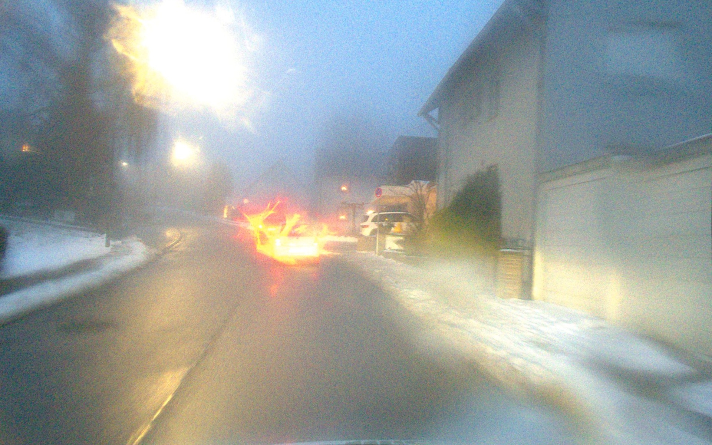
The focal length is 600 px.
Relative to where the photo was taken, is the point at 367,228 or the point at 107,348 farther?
the point at 367,228

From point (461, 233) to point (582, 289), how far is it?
500cm

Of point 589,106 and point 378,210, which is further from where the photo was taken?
point 378,210

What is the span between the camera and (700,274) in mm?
6990

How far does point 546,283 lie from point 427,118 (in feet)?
54.1

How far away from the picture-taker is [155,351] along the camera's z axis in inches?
271

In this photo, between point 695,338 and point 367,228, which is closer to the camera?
point 695,338

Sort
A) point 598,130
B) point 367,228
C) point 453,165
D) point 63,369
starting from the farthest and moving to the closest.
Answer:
point 367,228, point 453,165, point 598,130, point 63,369

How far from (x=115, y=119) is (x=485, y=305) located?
81.6 feet

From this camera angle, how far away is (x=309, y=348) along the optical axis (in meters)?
7.33

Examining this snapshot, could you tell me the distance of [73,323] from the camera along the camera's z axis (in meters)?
8.58

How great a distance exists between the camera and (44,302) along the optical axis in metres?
9.68

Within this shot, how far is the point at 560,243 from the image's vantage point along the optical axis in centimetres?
1079

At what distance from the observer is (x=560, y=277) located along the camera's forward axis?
10.7m

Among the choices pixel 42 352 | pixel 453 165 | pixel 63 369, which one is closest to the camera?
pixel 63 369

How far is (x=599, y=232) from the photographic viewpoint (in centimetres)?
938

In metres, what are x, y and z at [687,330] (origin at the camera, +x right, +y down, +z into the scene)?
(3.90, 1.27, 7.16)

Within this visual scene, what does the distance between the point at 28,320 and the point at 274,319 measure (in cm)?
352

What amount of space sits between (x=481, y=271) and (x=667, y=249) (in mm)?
7364

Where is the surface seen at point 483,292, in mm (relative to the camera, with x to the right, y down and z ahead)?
(2484, 1436, 12197)

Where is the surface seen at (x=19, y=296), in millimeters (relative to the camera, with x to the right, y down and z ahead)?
(-5550, 1198, 9694)

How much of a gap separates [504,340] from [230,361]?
3.47 m

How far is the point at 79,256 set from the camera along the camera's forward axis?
59.7 ft
